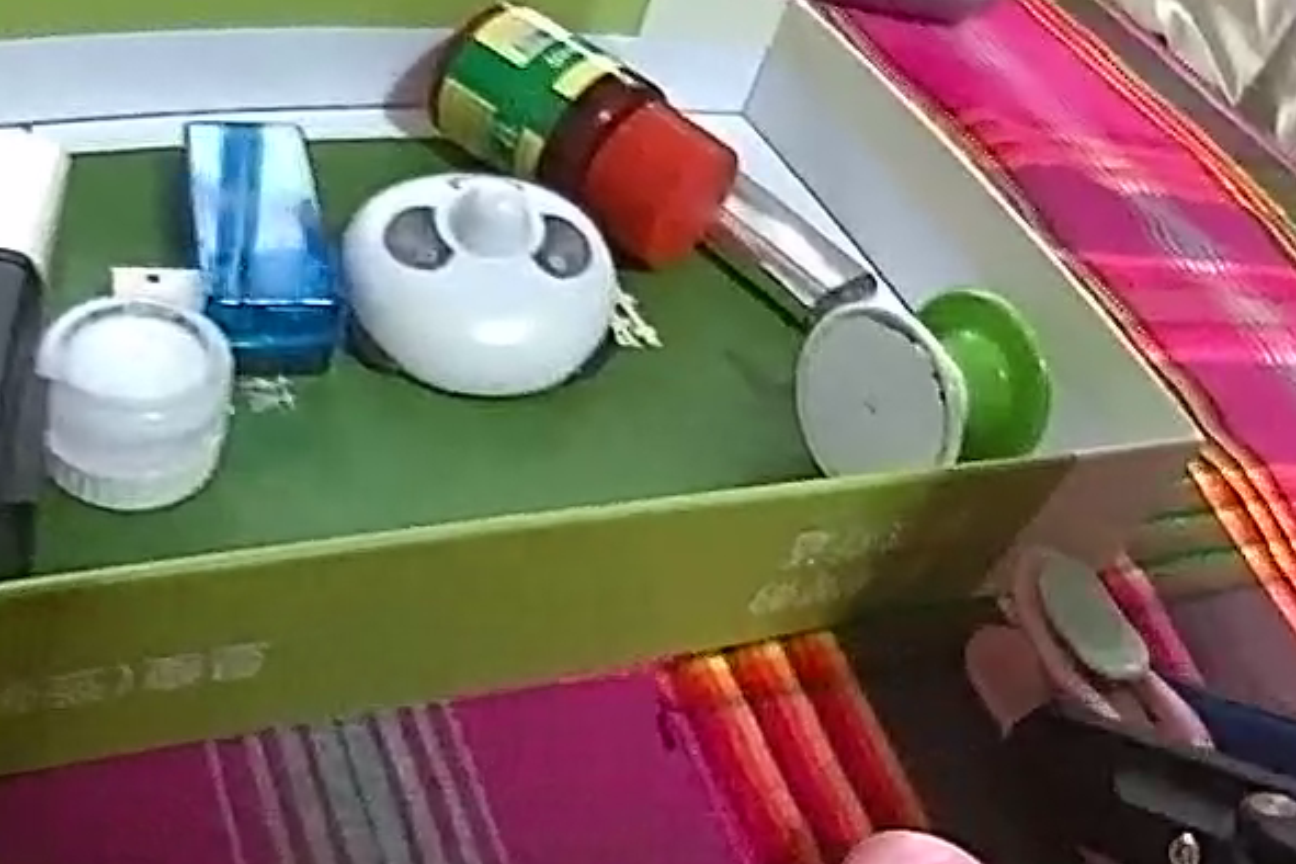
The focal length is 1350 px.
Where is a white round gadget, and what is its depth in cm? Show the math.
Pixel: (483, 288)
Opposite edges: (347, 286), (617, 286)
Size in pixels = 617 - 347 = 270 px
Real size ≈ 4.4 cm
Depth = focal length · real size / size in pixels = 1350 · 4.4 / 270 = 22.0 cm
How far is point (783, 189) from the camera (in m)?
0.284
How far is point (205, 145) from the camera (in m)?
0.220
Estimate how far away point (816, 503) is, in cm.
16.9
